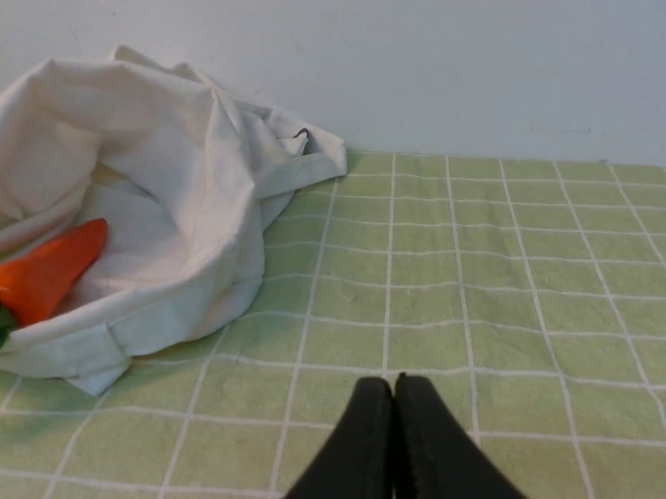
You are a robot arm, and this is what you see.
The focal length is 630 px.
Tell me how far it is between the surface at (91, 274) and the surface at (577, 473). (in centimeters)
29.9 centimeters.
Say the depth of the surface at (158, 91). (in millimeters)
417 millimeters.
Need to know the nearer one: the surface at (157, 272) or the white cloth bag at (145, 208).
The surface at (157, 272).
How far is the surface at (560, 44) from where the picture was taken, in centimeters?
49.9 centimeters.
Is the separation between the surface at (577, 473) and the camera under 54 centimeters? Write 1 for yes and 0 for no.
1
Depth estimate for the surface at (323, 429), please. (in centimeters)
30.3 centimeters.
